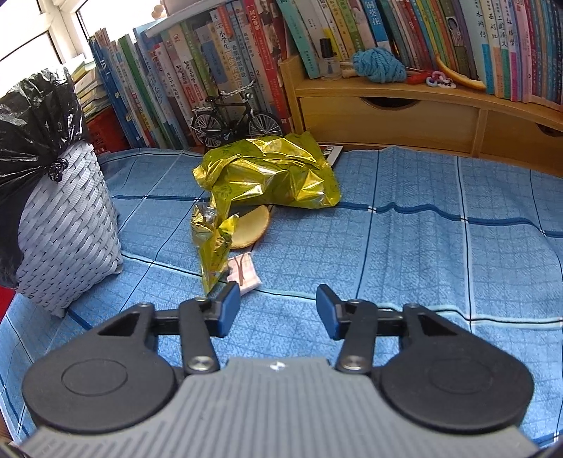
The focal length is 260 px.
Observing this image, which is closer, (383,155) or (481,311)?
(481,311)

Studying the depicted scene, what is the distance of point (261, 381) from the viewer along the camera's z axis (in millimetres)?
52

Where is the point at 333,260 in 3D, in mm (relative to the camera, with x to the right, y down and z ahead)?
(47, 31, 223)

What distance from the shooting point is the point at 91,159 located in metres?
0.24

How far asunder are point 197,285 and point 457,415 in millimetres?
235

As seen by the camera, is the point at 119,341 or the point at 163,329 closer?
the point at 119,341

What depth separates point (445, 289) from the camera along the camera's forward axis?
6.83 inches

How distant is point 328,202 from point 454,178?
0.15 meters

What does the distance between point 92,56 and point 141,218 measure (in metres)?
0.37

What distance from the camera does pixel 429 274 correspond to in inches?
7.30

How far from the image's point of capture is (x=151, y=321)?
76 millimetres

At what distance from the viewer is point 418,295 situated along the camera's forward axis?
0.18 metres

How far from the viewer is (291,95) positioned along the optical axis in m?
0.31

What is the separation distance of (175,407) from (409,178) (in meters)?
0.29

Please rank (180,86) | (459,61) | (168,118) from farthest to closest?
1. (168,118)
2. (180,86)
3. (459,61)

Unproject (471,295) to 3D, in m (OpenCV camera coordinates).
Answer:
(0.155, 0.057, 0.164)

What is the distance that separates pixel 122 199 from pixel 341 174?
1.170 feet

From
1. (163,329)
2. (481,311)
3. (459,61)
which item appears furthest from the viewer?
(459,61)

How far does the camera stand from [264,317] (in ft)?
0.66

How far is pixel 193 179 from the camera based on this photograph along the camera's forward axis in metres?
0.37

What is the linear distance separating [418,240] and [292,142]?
0.19 meters

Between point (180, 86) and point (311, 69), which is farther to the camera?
point (180, 86)

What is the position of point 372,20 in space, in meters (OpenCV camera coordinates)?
(0.120, -0.260, 0.244)
